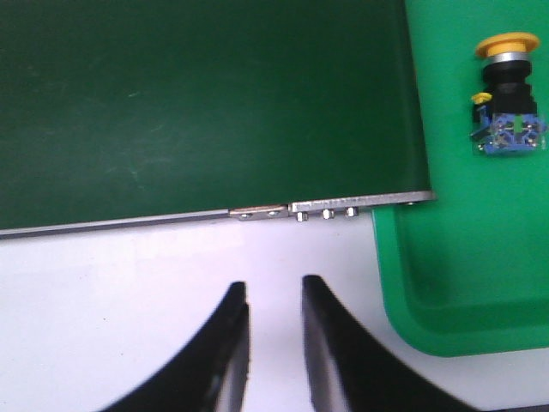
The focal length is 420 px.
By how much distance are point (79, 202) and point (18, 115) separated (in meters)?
0.060

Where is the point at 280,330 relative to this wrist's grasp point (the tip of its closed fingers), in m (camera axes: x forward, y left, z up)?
(0.172, -0.003, -0.060)

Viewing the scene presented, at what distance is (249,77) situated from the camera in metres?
0.238

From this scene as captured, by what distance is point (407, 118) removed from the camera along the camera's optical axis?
0.234 meters

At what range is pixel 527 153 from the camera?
29.6 cm

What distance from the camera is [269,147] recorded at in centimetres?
23.3

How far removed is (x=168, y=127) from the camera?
23.4cm

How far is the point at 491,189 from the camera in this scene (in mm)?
294

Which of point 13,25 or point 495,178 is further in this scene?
point 495,178

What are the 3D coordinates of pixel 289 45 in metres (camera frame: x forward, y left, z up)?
(0.240, -0.010, 0.085)

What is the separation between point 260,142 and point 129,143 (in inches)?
2.83

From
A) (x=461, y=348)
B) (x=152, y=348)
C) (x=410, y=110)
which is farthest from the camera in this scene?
(x=152, y=348)

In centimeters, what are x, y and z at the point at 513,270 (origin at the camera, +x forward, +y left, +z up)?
(28.8, -16.3, -5.0)

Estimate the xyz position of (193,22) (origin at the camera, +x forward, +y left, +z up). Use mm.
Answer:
(241, 45, 98)

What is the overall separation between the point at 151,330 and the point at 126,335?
1.7cm

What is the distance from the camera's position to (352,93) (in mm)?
236

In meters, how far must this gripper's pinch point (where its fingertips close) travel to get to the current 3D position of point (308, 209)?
0.116

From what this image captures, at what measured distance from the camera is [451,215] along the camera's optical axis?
0.292 metres

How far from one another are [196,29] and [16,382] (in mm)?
258

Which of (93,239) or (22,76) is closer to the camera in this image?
(22,76)

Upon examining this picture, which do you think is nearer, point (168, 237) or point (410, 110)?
point (410, 110)

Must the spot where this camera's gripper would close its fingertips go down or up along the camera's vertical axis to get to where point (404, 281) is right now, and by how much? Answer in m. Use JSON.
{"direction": "down", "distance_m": 0.023}

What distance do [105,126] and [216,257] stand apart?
113 millimetres

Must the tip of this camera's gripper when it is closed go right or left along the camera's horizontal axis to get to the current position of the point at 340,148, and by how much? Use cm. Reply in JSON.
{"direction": "right", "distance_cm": 3.5}

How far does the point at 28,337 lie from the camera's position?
28.8 cm

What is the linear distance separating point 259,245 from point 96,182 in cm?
11.6

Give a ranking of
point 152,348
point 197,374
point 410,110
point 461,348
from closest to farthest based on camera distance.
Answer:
point 197,374 → point 410,110 → point 461,348 → point 152,348
